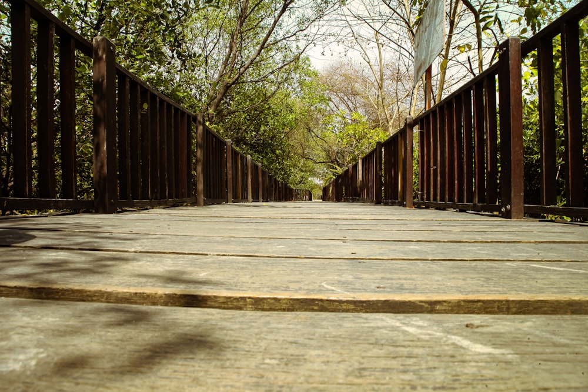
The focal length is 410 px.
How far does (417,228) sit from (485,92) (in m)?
1.35

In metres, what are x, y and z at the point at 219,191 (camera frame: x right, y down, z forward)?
(-1.22, -0.08, 6.62)

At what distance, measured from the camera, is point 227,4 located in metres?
12.4

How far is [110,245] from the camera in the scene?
1369mm

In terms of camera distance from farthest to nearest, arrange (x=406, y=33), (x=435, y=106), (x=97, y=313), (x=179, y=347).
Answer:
1. (x=406, y=33)
2. (x=435, y=106)
3. (x=97, y=313)
4. (x=179, y=347)

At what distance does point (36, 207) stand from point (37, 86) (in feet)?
2.06

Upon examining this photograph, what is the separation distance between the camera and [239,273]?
3.29 ft

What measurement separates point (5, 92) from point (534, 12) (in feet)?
17.0

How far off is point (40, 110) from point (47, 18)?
47 cm

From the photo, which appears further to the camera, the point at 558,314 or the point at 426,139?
the point at 426,139

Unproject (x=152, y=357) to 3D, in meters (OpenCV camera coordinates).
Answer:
(-0.20, 0.23, 0.58)

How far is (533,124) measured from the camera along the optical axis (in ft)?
13.3

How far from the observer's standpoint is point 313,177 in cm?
4597

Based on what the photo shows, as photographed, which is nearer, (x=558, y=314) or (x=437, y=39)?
(x=558, y=314)

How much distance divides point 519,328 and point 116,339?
2.17ft

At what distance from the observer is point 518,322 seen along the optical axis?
0.72 metres

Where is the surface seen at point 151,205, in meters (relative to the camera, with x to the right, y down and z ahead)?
(-1.24, 0.08, 3.52)

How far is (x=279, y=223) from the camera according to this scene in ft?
8.40

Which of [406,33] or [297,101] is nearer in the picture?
[406,33]

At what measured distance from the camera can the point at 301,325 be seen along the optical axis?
69 cm

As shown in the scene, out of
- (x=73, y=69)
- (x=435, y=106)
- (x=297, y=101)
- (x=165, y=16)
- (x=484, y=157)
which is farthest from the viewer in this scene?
(x=297, y=101)

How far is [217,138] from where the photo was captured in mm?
6496

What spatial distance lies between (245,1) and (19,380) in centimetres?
1154
